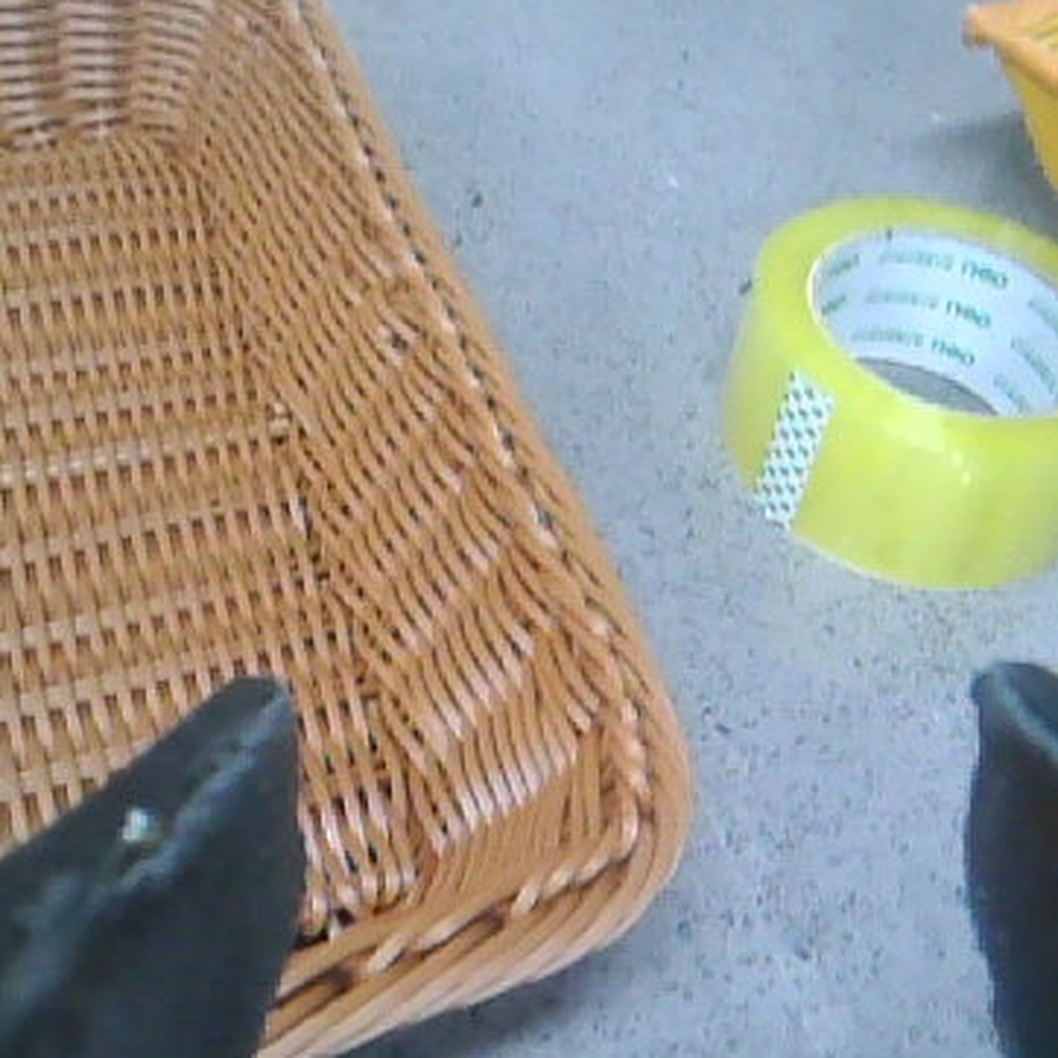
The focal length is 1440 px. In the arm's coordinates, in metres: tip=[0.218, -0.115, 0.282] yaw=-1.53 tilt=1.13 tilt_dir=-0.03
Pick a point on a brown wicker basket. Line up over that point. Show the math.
Brown wicker basket: at (109, 401)
Spot straight below the gripper: below the image
Error right in the image: about -0.099 m
Error up in the image: about 0.196 m
Image right, in the arm's axes = (cos(yaw), sin(yaw)) = (cos(-1.53), sin(-1.53)) = (0.041, -0.999)
Image up, in the arm's axes = (-sin(yaw), cos(yaw)) = (0.999, 0.041)
Move = error right * image right + error up * image up = -0.099 * (0.041, -0.999) + 0.196 * (0.999, 0.041) = (0.192, 0.107) m
Target = tip + move = (0.218, -0.115) + (0.192, 0.107) = (0.410, -0.008) m
Distance to move = sqrt(0.192^2 + 0.107^2) = 0.220 m
Lined up to begin with (within 0.02 m)? 0.220 >= 0.02, so no
